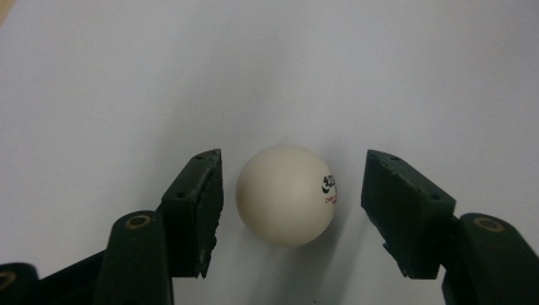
How much jaw opening does the white ball require? I need it in millimetres.
38 mm
Say the depth of the white ball. I need it in millimetres.
99 mm
